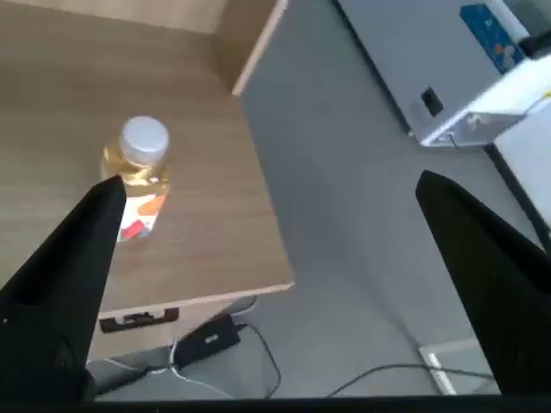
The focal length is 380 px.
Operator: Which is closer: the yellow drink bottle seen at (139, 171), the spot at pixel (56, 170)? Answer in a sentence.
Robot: Of the yellow drink bottle seen at (139, 171) and the spot at pixel (56, 170), the lower depth value goes to the yellow drink bottle seen at (139, 171).
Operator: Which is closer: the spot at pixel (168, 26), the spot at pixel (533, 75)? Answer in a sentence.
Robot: Of the spot at pixel (168, 26) and the spot at pixel (533, 75), the lower depth value goes to the spot at pixel (168, 26).
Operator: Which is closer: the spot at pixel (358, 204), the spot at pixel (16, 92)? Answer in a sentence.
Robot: Of the spot at pixel (358, 204) and the spot at pixel (16, 92), the lower depth value goes to the spot at pixel (16, 92).
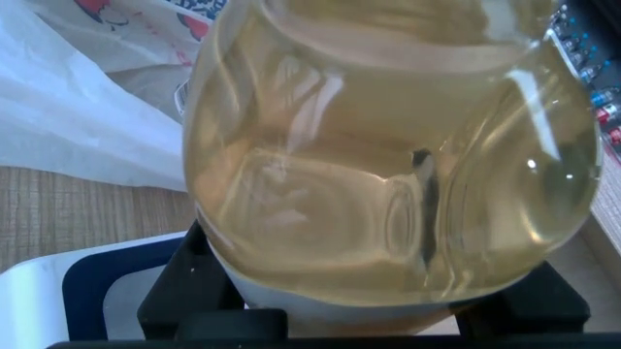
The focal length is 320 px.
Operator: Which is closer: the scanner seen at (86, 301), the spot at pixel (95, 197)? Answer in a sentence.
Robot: Of the scanner seen at (86, 301) and the spot at pixel (95, 197), the lower depth value goes to the scanner seen at (86, 301).
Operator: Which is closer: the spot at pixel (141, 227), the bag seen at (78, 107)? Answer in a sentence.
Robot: Of the spot at pixel (141, 227) and the bag seen at (78, 107), the lower depth value goes to the bag seen at (78, 107).
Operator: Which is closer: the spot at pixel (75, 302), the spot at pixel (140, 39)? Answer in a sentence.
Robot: Of the spot at pixel (75, 302) and the spot at pixel (140, 39), the lower depth value goes to the spot at pixel (75, 302).
